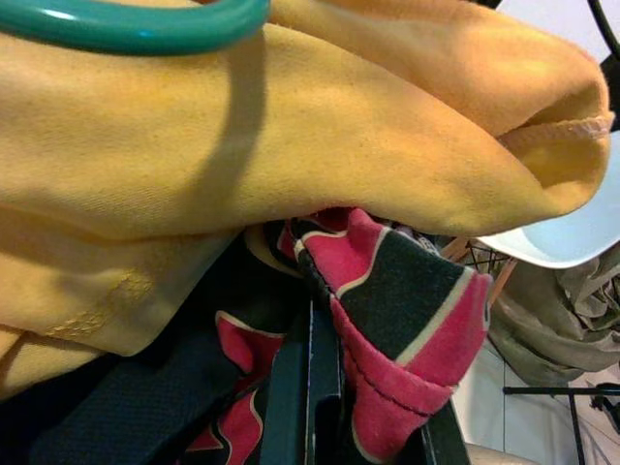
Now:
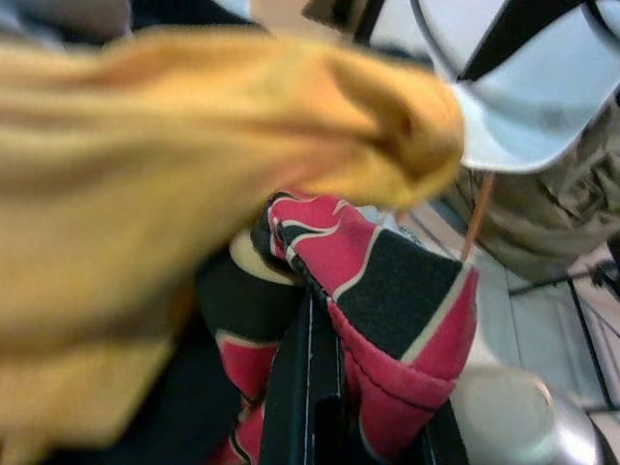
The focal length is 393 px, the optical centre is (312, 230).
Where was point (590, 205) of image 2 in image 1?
[606, 322]
